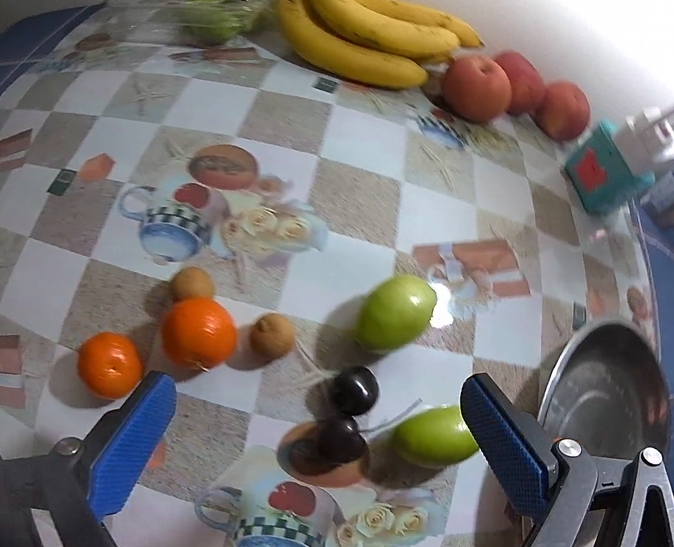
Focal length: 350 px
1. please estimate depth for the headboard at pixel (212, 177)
I can't spot any headboard.
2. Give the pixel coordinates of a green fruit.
(433, 435)
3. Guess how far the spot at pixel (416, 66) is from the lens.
287 millimetres or so.
